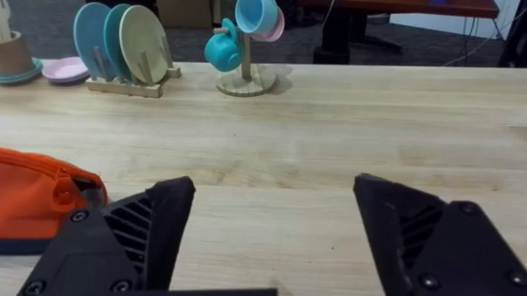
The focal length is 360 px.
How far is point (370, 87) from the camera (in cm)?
57.3
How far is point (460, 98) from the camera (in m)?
0.55
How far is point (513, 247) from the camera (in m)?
0.34
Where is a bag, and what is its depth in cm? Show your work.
Location: (14, 198)
Edges: (28, 254), (32, 153)
Apparent size = sqrt((32 - 28)**2 + (254 - 153)**2) = 101 px
Physical size ~ 9.5 cm
Depth = focal length * physical size / apparent size = 360 * 9.5 / 101 = 33.9 cm
